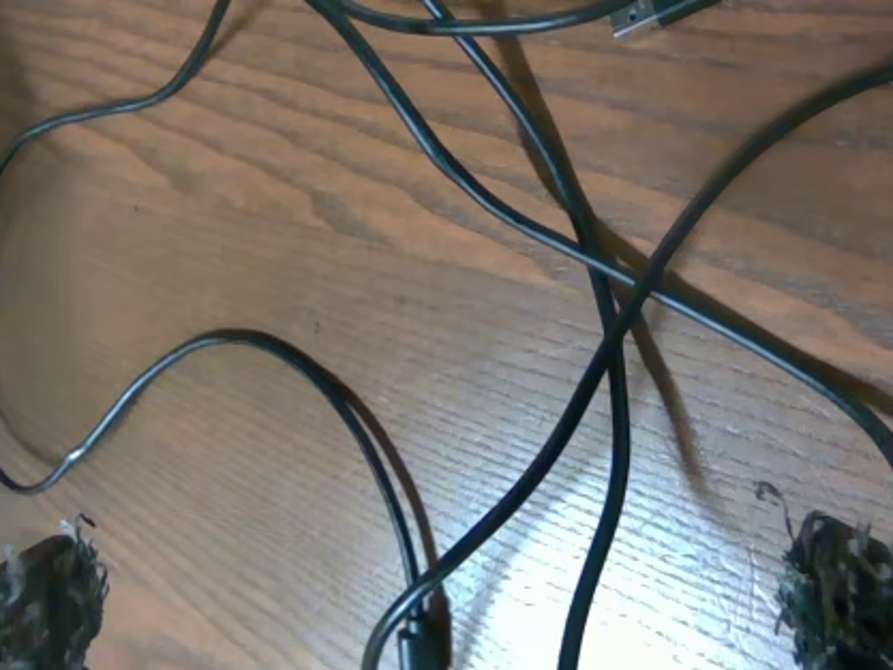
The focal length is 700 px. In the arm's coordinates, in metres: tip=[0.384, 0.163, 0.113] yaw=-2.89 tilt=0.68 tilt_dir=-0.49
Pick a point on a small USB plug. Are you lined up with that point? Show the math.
Small USB plug: at (422, 649)
Where the gripper would land if it went straight down: (638, 469)
Offset right in the image ≈ -0.068 m
Offset up in the image ≈ -0.065 m
Image right, in the arm's axes = (cos(yaw), sin(yaw)) = (cos(-2.89), sin(-2.89)) = (-0.969, -0.249)
Image up, in the arm's axes = (-sin(yaw), cos(yaw)) = (0.249, -0.969)
Move = offset right · image right + offset up · image up = -0.068 · (-0.969, -0.249) + (-0.065) · (0.249, -0.969) = (0.050, 0.080) m
New position = tip + move = (0.384, 0.163) + (0.050, 0.080) = (0.434, 0.243) m
Distance to move = √(0.050² + 0.080²) = 0.094 m
Lined up (within 0.02 m)? 0.094 ≥ 0.02, so no
